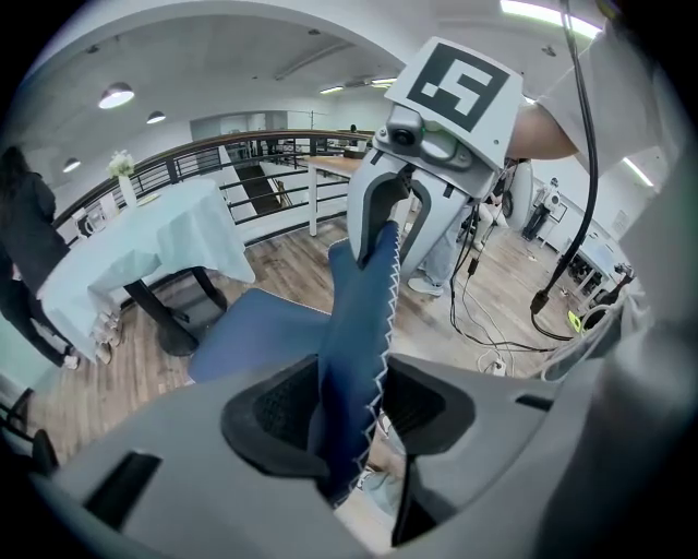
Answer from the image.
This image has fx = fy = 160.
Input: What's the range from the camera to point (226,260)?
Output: It's about 0.65 m away.
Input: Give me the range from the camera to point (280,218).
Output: Roughly 1.71 m.
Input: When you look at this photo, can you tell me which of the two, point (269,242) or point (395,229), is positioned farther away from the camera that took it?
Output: Looks like point (269,242).
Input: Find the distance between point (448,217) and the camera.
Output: Depth: 0.11 m.
